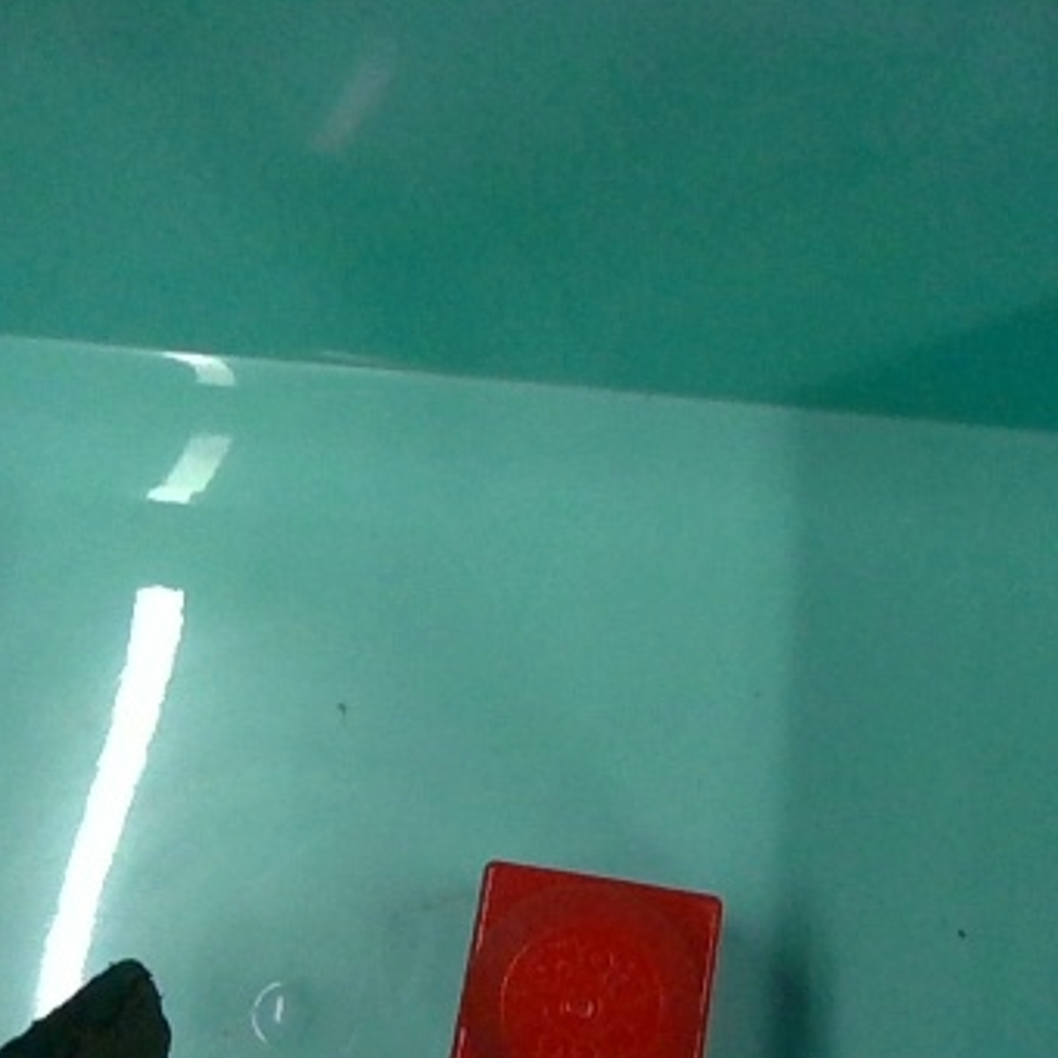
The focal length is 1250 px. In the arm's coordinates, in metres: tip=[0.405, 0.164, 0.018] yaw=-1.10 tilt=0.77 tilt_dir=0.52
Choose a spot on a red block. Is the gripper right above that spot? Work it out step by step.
Red block: at (583, 1003)
Going straight down, the gripper lands at: (670, 923)
Offset right in the image ≈ -0.010 m
Offset up in the image ≈ -0.008 m
Image right, in the arm's axes = (cos(yaw), sin(yaw)) = (cos(-1.10), sin(-1.10)) = (0.454, -0.891)
Image up, in the arm's axes = (-sin(yaw), cos(yaw)) = (0.891, 0.454)
Move = offset right × image right + offset up × image up = -0.010 × (0.454, -0.891) + (-0.008) × (0.891, 0.454) = (-0.012, 0.005) m
Goal = tip + move = (0.405, 0.164) + (-0.012, 0.005) = (0.393, 0.169) m
Length of the move = √((-0.012)² + 0.005²) = 0.013 m
Lined up (within 0.02 m)? 0.013 < 0.02, so yes
